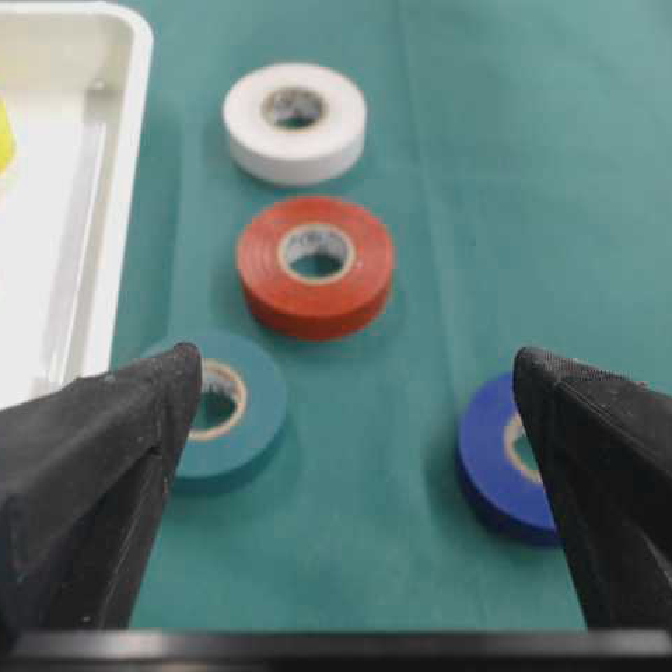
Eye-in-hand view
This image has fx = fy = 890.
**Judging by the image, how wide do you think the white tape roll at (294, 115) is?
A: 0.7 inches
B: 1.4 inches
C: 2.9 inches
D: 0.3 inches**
C

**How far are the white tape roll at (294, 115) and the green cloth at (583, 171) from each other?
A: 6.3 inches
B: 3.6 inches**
A

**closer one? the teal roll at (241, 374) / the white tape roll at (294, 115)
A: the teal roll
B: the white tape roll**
A

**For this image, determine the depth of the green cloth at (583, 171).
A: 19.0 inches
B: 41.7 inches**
A

